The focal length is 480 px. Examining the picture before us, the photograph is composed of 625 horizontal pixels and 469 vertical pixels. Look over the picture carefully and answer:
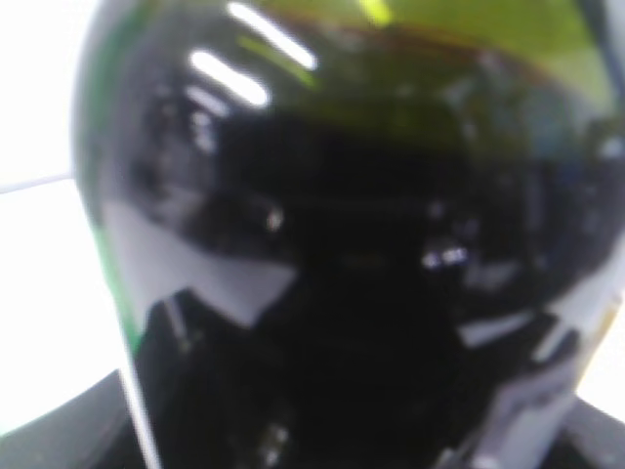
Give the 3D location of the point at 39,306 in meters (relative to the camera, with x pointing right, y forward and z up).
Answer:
(-0.133, 0.237, -0.043)

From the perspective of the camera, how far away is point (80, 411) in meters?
0.077

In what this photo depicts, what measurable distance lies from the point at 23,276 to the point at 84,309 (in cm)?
4.9

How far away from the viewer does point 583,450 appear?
0.065 meters

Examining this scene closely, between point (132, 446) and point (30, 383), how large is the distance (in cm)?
15.5

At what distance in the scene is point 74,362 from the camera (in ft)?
0.681

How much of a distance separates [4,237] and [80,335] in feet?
0.274

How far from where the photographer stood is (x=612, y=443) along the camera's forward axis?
0.220ft

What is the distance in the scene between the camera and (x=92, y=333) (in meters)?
0.221

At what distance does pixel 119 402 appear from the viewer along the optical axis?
0.079 metres

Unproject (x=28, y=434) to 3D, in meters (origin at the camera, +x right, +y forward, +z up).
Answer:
(-0.041, 0.070, -0.031)

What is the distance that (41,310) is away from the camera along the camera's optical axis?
235mm

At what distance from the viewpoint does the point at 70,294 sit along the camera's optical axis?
0.243m

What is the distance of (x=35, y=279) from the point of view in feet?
0.828

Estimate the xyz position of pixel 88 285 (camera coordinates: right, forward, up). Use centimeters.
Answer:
(-11.5, 24.7, -3.4)
